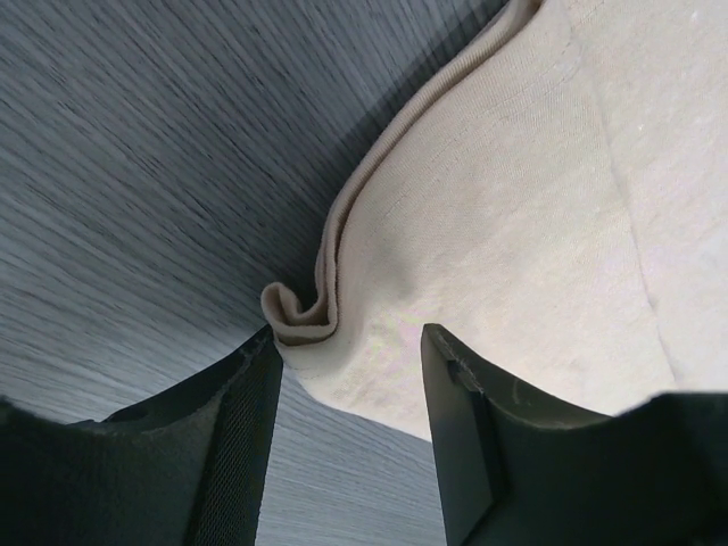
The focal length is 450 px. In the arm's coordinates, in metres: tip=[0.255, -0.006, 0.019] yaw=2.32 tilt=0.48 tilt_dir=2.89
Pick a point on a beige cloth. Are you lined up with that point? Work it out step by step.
Beige cloth: at (537, 209)
Spot straight below the gripper: (355, 330)
Error right in the picture ≈ 0.075 m
Error up in the picture ≈ 0.027 m
Picture right, in the arm's axes = (cos(yaw), sin(yaw)) = (cos(2.32), sin(2.32)) = (-0.681, 0.732)
Picture up, in the arm's axes = (-sin(yaw), cos(yaw)) = (-0.732, -0.681)
Move = error right × picture right + error up × picture up = 0.075 × (-0.681, 0.732) + 0.027 × (-0.732, -0.681) = (-0.071, 0.037) m
New position = tip + move = (0.255, -0.006) + (-0.071, 0.037) = (0.184, 0.031) m
Length of the move = √((-0.071)² + 0.037²) = 0.080 m
Lined up (within 0.02 m)? 0.080 ≥ 0.02, so no
